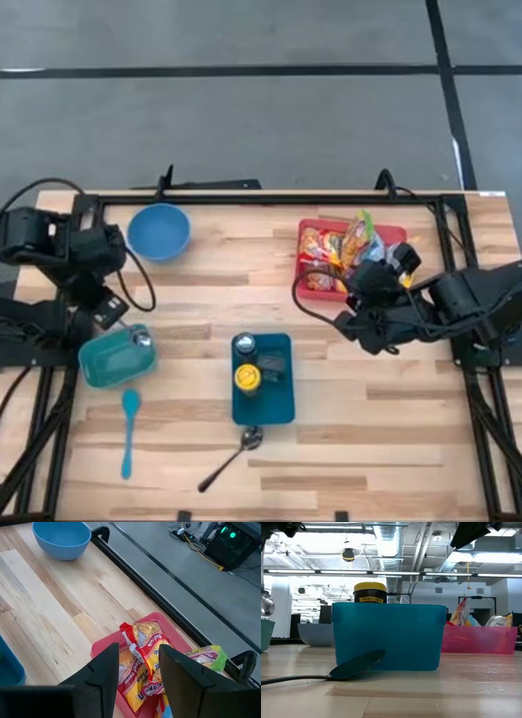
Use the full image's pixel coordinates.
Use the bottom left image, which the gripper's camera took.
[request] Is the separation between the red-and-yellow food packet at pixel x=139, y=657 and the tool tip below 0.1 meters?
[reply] No
